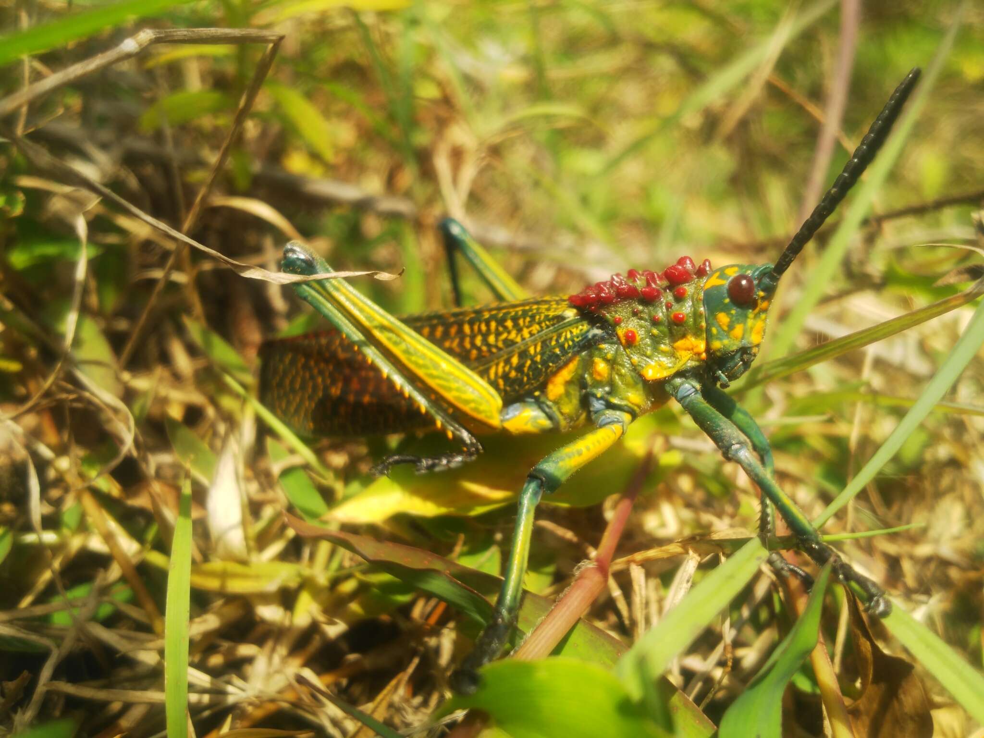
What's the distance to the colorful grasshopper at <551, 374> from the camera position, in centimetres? 11.1 centimetres or so.
